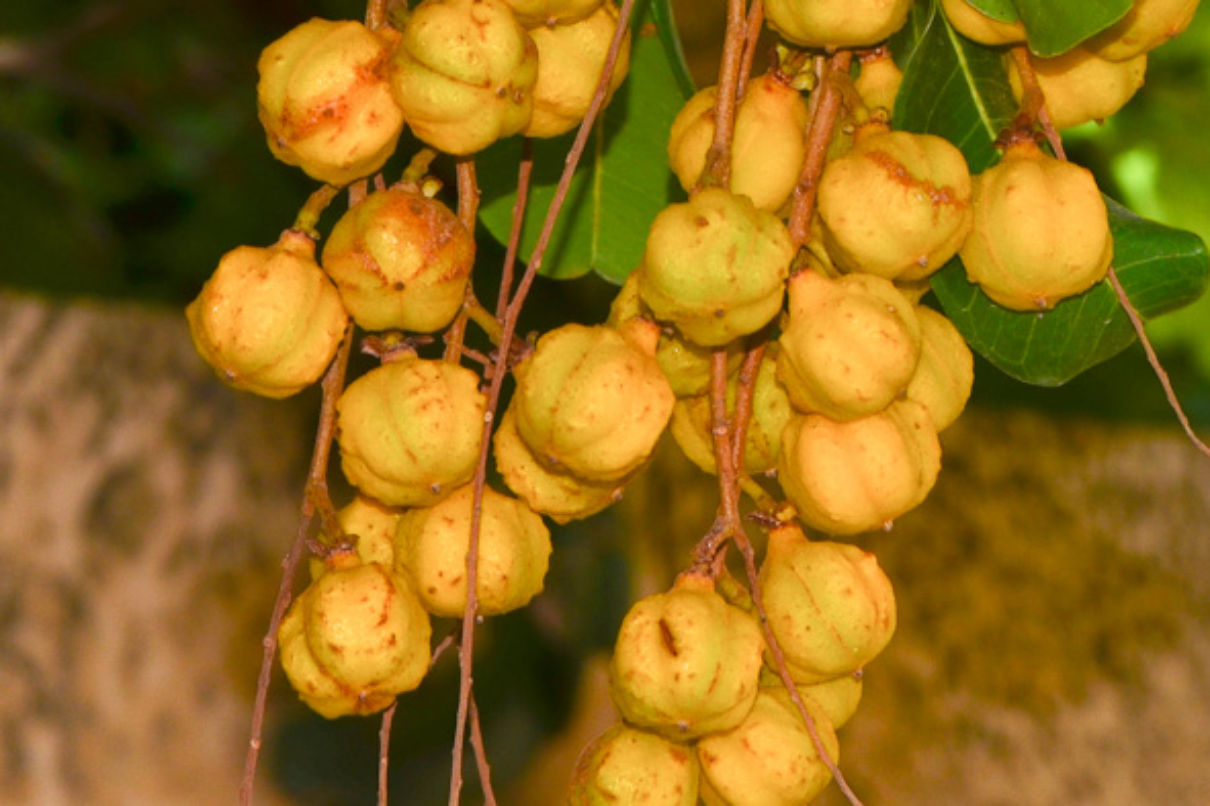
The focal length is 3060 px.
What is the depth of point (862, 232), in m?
0.394
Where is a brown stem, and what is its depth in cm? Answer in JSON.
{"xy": [279, 614], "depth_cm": 39.0}
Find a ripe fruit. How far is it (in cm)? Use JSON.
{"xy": [269, 318], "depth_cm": 39.4}
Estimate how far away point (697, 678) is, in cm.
39.0
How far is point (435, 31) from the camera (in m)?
0.381
